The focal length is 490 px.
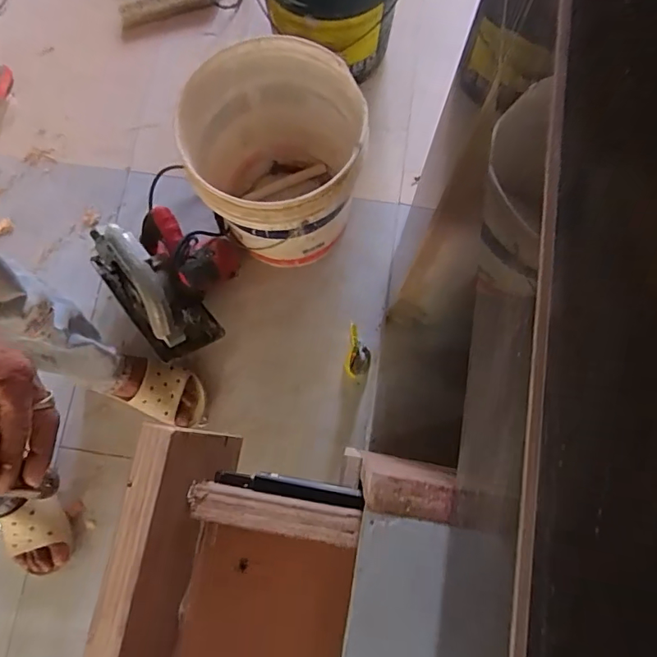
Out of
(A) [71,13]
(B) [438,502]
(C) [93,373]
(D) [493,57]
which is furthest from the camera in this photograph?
(A) [71,13]

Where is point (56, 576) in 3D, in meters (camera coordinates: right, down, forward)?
(-0.531, 0.484, 0.963)

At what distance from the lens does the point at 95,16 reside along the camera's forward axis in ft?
3.895

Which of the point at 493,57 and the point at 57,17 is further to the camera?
the point at 57,17

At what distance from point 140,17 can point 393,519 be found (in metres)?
1.311

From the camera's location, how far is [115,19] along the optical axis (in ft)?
3.858

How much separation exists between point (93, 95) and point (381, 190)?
0.725 meters

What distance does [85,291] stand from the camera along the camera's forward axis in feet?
3.427

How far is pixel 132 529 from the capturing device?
25.8 cm

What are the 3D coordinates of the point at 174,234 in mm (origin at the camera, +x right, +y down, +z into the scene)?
(-270, -165, 866)

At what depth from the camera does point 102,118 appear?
1145 mm

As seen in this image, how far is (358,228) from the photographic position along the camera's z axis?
1.051 m

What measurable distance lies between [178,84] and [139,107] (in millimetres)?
107

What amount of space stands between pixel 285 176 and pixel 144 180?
1.020ft

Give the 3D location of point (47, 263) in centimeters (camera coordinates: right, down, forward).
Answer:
(-59.3, -13.8, 104.1)

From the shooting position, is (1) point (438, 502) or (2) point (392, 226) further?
(2) point (392, 226)

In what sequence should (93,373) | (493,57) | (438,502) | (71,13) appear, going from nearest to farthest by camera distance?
(438,502)
(93,373)
(493,57)
(71,13)

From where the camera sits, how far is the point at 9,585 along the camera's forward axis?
0.950 m

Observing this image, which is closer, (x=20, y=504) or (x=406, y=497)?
(x=406, y=497)

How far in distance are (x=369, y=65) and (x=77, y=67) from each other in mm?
698

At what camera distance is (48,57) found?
3.883ft

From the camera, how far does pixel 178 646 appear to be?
33.0 centimetres

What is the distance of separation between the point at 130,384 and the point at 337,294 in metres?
0.436
